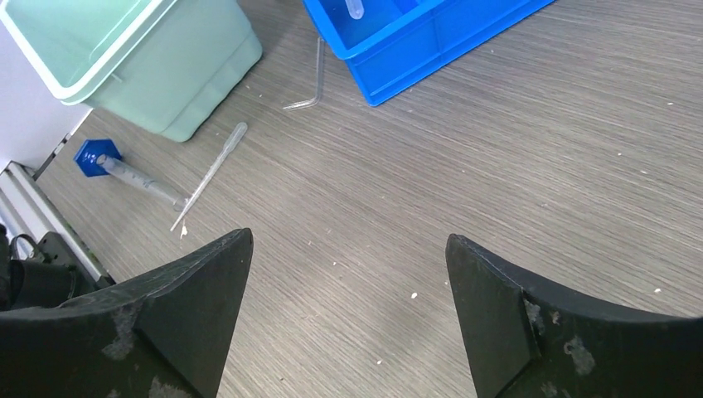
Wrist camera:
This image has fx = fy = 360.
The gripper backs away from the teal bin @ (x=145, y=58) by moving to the right.
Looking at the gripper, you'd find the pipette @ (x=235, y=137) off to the left in this shot.
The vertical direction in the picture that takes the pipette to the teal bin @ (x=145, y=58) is up.
